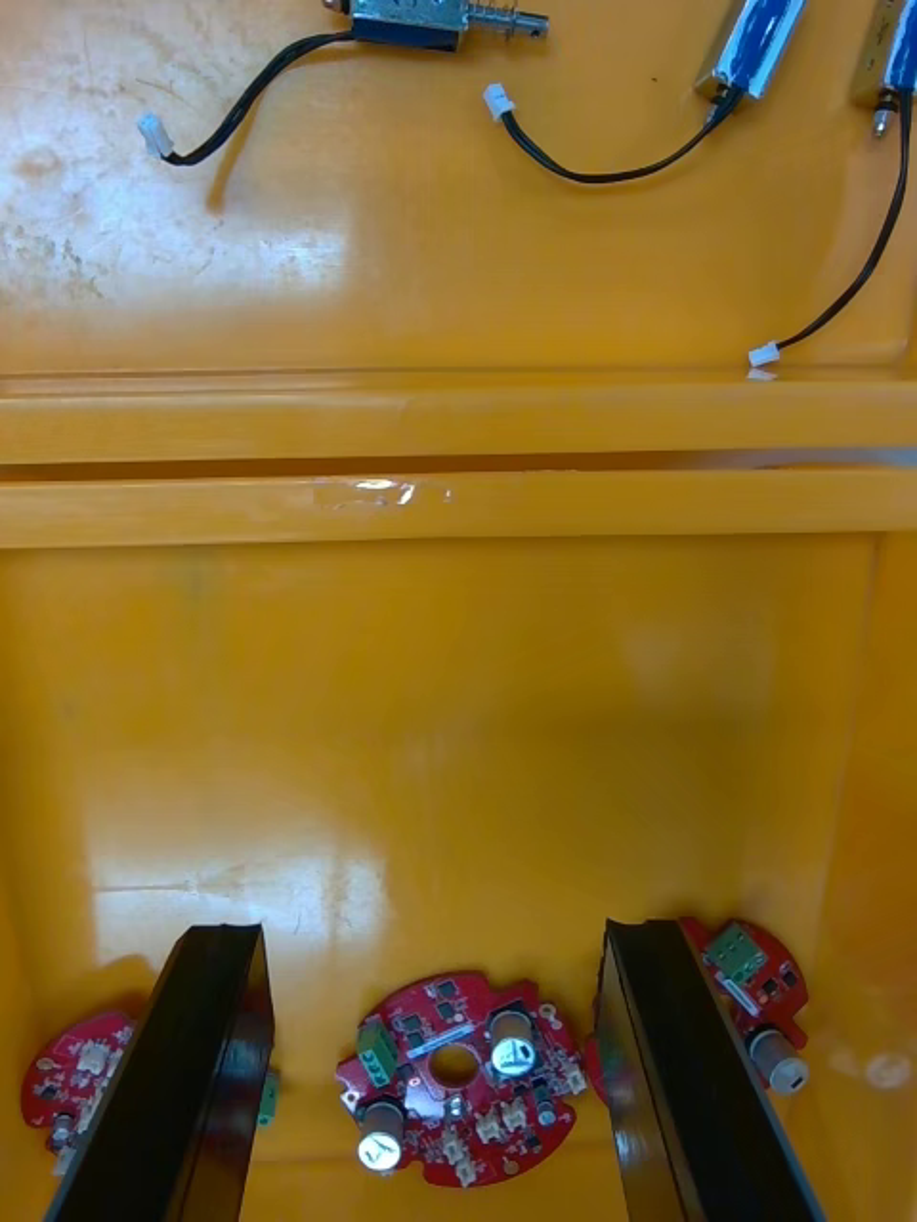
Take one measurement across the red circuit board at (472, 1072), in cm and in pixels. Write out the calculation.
Physical span: about 7.7 cm
Opposite edges: (405, 1128), (554, 1007)
Span in pixels = sqrt((554 - 405)^2 + (1128 - 1007)^2) = 192 px
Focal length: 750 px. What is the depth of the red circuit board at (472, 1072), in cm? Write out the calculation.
Depth = focal length * physical span / span in pixels = 750 * 7.7 / 192 = 30.1 cm
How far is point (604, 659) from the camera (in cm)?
25.1
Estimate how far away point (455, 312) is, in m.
0.221
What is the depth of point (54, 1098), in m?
0.273
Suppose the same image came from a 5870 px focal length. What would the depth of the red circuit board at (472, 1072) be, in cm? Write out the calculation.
Depth = focal length * physical span / span in pixels = 5870 * 7.7 / 192 = 235.4 cm
